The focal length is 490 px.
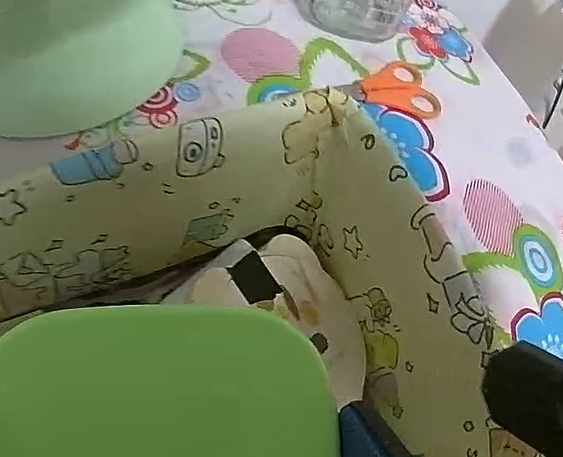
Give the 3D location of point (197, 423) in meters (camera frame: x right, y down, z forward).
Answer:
(-0.017, 0.043, 0.100)

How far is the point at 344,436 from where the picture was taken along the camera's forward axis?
108mm

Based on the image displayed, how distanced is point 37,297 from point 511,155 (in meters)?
0.331

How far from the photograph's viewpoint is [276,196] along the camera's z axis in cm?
20.7

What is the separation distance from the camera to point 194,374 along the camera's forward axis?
0.104 m

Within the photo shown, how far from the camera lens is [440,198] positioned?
300mm

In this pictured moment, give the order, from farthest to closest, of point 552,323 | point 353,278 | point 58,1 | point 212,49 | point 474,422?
point 212,49
point 552,323
point 58,1
point 353,278
point 474,422

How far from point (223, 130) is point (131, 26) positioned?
0.175 meters

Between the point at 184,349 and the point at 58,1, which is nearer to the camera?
the point at 184,349

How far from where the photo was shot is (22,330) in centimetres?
9.9

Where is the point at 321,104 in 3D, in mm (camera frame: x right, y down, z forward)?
(16, -44, 175)

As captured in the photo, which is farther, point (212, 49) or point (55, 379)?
point (212, 49)

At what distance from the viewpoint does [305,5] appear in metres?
0.356

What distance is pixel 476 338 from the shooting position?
15.0 cm

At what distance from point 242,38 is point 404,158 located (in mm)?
137

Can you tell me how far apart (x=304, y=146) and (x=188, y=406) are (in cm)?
11.4

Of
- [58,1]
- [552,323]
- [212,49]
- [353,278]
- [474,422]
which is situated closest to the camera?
[474,422]

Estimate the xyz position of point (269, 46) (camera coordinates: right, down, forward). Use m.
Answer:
(-0.003, -0.128, 0.331)

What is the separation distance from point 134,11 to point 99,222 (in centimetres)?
19.6

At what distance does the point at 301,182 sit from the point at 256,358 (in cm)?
10.9

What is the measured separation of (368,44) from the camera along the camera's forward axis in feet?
1.186

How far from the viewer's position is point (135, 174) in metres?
0.152

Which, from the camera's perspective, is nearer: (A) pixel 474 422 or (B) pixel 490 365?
(B) pixel 490 365
